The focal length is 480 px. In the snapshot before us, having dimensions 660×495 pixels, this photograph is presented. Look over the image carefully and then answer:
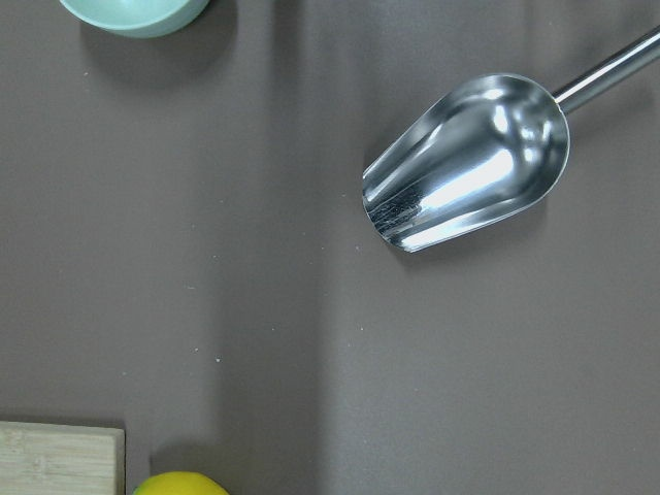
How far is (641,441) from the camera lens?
0.351 m

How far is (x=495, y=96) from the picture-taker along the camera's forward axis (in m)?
0.334

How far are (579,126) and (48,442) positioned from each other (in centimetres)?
48.1

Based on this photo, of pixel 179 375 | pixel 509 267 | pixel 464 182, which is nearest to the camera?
pixel 464 182

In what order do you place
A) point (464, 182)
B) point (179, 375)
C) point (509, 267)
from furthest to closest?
point (179, 375) → point (509, 267) → point (464, 182)

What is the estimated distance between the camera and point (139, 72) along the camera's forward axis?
0.395 meters

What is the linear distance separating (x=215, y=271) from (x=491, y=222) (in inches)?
8.49

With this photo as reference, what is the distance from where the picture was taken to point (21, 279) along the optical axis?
40.2cm

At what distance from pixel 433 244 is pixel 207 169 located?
0.190 meters

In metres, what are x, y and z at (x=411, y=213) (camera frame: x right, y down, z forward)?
(0.060, -0.024, 0.352)

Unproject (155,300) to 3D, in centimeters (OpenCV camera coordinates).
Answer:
(-14.4, 4.5, 39.0)

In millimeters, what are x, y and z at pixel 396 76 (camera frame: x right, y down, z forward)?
(51, -133, 374)

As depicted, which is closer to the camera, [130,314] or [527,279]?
[527,279]

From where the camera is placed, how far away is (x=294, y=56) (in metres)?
0.382

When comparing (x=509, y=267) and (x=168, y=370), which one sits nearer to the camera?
(x=509, y=267)

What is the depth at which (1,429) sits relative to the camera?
15.02 inches

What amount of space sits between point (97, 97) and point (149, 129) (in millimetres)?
53

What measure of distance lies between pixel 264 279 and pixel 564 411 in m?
0.249

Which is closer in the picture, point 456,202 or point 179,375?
point 456,202

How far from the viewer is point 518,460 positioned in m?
0.360

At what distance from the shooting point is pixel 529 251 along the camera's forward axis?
361 mm

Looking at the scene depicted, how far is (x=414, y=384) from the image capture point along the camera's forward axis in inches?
14.50

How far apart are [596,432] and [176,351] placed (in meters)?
0.329
